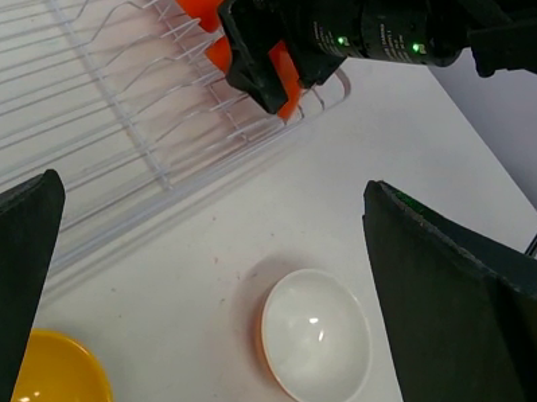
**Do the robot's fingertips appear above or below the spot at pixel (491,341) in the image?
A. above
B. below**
A. above

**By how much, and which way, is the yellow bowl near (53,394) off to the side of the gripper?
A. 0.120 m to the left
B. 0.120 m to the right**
A. 0.120 m to the left

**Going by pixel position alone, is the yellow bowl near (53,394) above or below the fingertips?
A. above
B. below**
B. below

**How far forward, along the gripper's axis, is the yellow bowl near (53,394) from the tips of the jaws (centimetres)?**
0.5 cm

